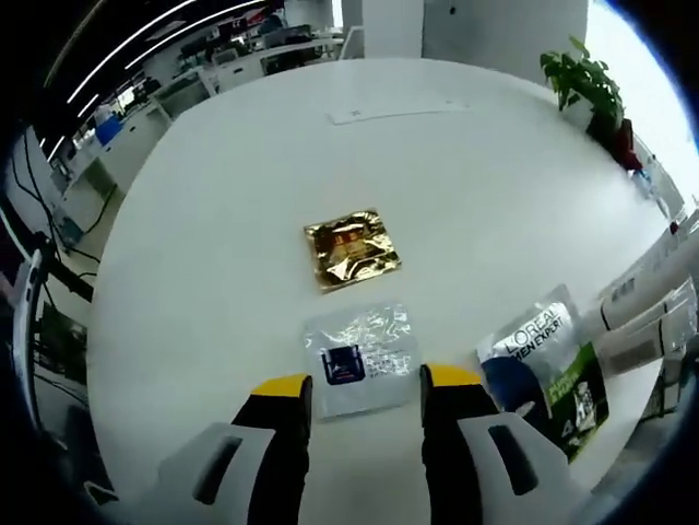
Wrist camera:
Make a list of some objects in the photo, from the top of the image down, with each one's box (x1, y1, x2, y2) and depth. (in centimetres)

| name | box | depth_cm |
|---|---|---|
| gold foil packet | [304, 209, 401, 292] | 18.0 |
| clear plastic packet | [304, 303, 422, 419] | 13.9 |

